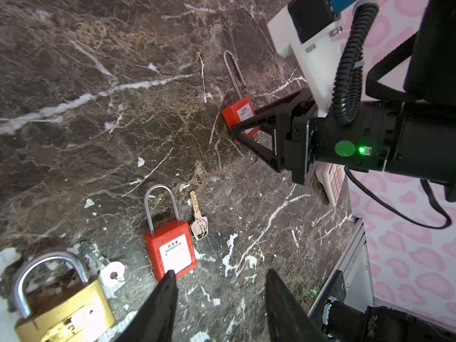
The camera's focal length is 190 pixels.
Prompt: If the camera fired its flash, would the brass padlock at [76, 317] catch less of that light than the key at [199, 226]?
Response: no

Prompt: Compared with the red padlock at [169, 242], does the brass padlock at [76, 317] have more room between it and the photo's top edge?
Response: yes

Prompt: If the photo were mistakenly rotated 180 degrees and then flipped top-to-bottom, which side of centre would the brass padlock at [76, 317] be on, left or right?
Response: right

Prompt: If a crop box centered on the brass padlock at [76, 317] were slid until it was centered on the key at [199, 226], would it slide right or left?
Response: right

